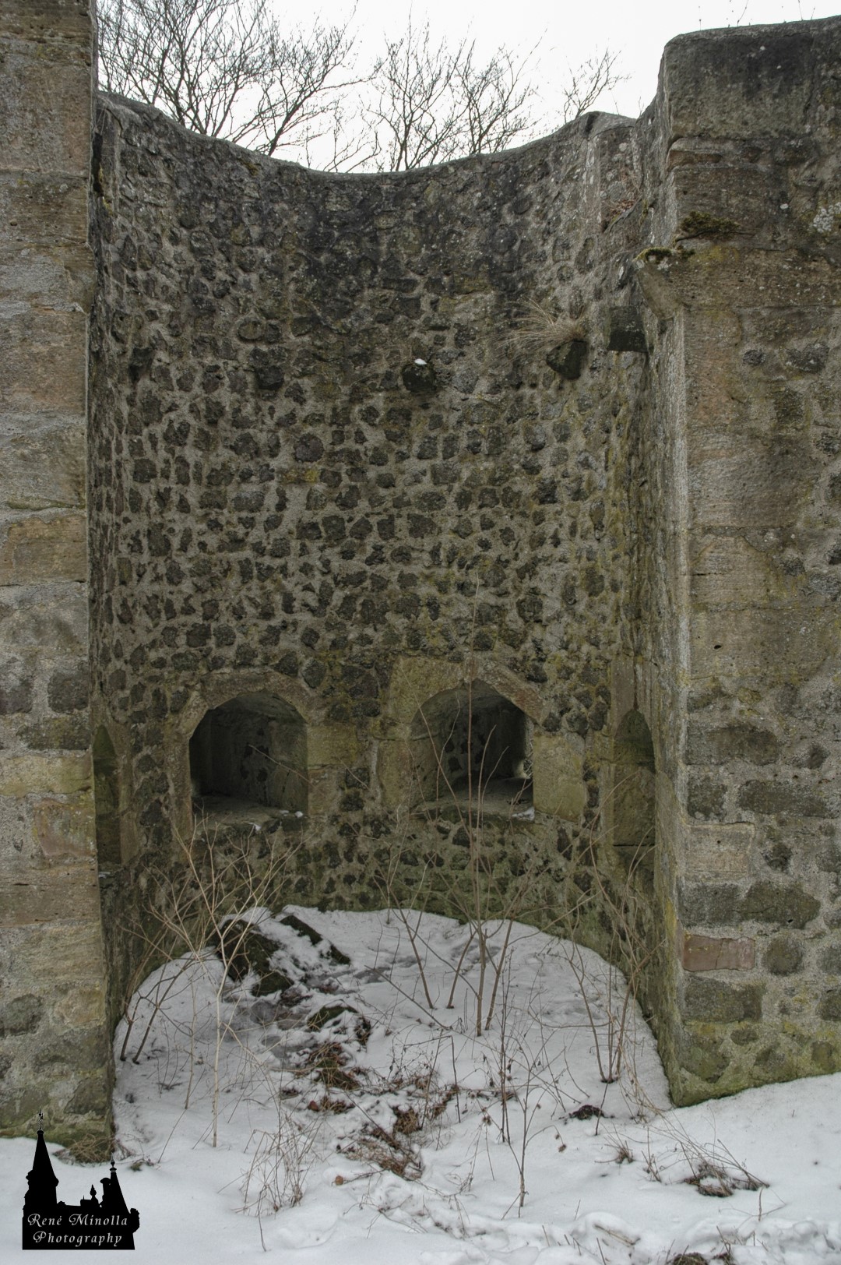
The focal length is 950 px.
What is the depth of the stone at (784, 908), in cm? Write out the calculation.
Endpoints: (741, 901), (817, 913)
Actual span: about 28.5 cm
Span in the image = sqrt((817 - 741)^2 + (913 - 901)^2) = 77 px
Depth = focal length * actual span / span in the image = 950 * 28.5 / 77 = 351.6 cm
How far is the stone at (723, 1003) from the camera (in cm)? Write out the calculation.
Endpoints: (683, 998), (761, 1005)
Actual span: about 28.7 cm
Span in the image = sqrt((761 - 683)^2 + (1005 - 998)^2) = 78 px
Depth = focal length * actual span / span in the image = 950 * 28.7 / 78 = 349.6 cm
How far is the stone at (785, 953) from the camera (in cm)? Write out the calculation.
Endpoints: (764, 955), (803, 955)
Actual span: about 14.2 cm
Span in the image = 803 - 764 = 39 px
Depth = focal length * actual span / span in the image = 950 * 14.2 / 39 = 345.9 cm
